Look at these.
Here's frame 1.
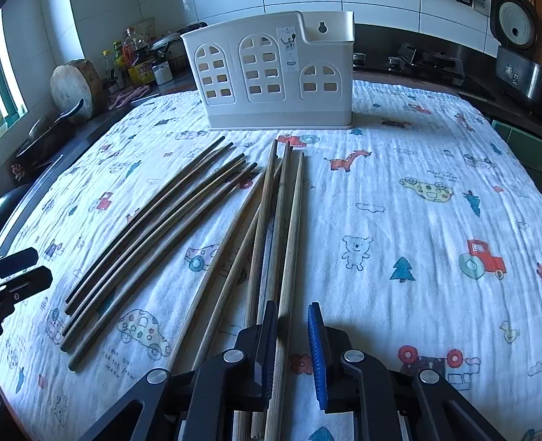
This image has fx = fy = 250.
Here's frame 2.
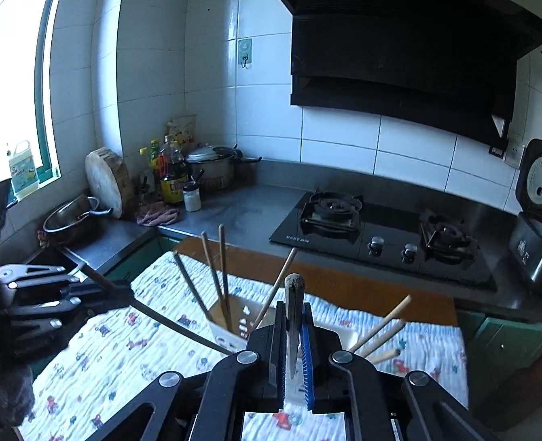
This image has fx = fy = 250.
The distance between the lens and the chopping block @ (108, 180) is 79.7 cm.
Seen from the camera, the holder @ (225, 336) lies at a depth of 28.8 cm.
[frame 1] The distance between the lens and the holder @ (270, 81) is 24.7 cm.
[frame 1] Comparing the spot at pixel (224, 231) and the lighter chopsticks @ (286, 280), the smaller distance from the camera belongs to the lighter chopsticks @ (286, 280).
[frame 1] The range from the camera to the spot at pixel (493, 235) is 14.0 cm.
